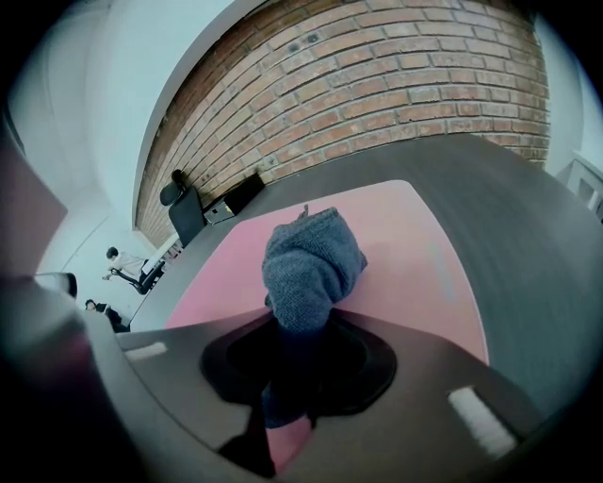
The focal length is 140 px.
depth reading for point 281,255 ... 3.7in
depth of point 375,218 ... 7.3in
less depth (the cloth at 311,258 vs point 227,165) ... the cloth at 311,258
